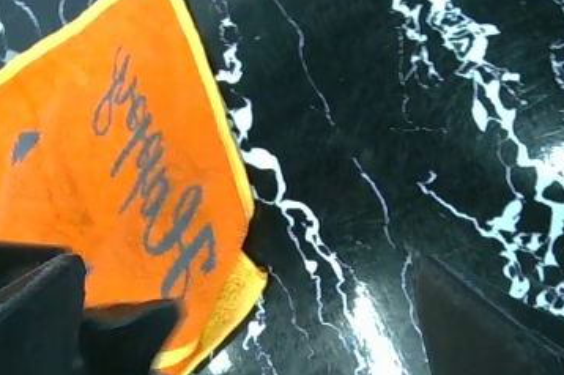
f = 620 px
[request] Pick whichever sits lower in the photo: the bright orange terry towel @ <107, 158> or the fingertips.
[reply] The fingertips are lower in the photo.
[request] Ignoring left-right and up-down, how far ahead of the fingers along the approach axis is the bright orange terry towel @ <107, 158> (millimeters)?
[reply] I'd say 209 mm.
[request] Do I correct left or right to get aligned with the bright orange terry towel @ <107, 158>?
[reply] From what I can see, left.
